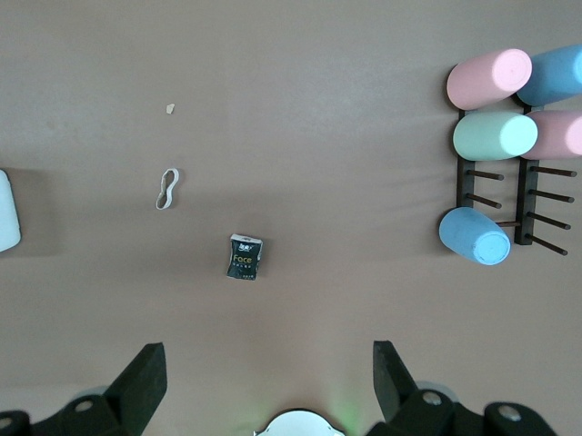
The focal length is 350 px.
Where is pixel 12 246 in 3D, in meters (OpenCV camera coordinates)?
(-0.515, 0.050, 0.639)

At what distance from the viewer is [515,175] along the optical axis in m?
0.601

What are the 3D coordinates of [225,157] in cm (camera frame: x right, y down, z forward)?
(-11.4, -10.5, 59.9)

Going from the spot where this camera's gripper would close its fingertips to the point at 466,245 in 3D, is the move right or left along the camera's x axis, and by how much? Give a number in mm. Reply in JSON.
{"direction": "right", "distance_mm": 275}

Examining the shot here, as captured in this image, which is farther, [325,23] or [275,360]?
[275,360]

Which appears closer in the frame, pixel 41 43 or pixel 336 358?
pixel 41 43

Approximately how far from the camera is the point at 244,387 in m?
0.708

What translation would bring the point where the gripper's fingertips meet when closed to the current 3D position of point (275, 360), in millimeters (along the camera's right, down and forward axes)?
(-25, 218, 528)

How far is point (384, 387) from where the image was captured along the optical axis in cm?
12.9

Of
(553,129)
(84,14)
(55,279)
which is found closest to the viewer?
(553,129)

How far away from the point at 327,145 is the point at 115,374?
61.3 centimetres

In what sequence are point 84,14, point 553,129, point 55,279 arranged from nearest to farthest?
point 553,129 → point 84,14 → point 55,279

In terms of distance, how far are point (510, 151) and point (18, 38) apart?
76.4 centimetres

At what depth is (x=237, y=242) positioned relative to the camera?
608 mm

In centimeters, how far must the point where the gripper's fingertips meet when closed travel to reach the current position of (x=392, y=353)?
5.8

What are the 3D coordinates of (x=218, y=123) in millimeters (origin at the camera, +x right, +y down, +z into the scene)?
(-124, -159, 585)

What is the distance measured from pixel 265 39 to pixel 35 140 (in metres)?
0.425

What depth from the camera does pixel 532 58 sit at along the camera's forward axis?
52.3 centimetres

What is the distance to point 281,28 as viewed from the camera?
0.550 m

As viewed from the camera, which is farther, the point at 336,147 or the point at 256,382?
the point at 256,382

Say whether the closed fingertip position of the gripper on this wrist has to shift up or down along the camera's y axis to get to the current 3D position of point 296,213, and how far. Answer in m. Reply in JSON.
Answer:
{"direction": "up", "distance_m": 0.071}

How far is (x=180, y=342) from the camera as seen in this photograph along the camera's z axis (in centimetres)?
68.5

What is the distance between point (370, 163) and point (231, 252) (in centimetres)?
29.1

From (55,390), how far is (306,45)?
0.819 m

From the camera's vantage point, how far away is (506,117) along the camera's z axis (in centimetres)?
47.5

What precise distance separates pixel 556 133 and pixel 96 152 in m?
0.711

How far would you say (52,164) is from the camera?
23.71 inches
